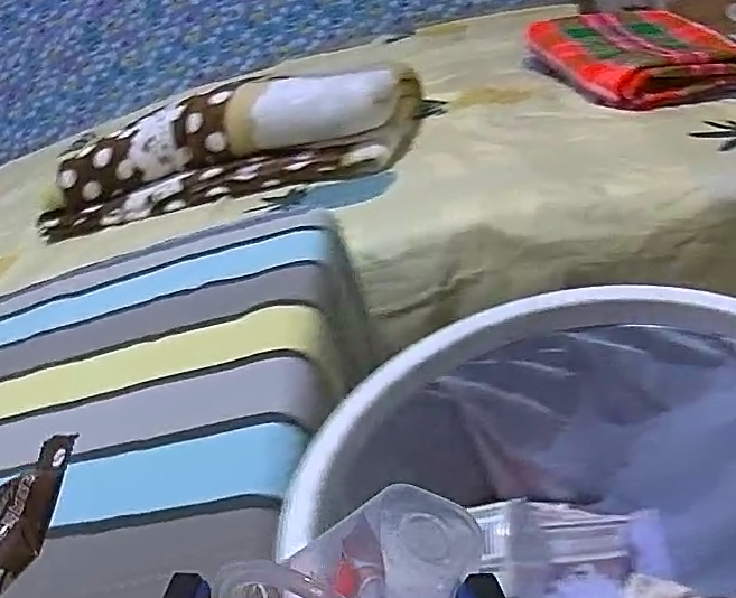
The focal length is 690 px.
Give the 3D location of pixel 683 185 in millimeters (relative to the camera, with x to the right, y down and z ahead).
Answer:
(286, -113, 580)

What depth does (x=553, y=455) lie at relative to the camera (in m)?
0.337

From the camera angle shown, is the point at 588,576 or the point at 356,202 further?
the point at 356,202

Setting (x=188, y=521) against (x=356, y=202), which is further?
(x=356, y=202)

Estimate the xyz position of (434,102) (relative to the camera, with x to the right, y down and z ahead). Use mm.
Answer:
(95, -283, 962)

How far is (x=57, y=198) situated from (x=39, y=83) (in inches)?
29.12

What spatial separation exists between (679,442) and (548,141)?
18.93 inches

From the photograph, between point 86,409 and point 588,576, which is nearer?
point 588,576

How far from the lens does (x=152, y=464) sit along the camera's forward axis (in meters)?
0.297

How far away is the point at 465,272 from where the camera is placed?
0.606 metres

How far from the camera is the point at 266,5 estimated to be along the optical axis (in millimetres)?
1394

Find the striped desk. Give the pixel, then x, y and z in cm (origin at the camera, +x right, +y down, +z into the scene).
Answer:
(142,376), at (-12.4, 4.1, 36.7)

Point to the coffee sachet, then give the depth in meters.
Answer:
(6, 522), 0.169 meters

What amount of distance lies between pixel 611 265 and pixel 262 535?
0.443 m

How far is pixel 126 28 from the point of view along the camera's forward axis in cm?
138.8

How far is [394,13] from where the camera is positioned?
142.0cm

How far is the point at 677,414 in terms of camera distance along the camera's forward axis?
308mm

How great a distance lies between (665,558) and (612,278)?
1.099ft

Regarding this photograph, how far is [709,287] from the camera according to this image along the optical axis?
0.586 m
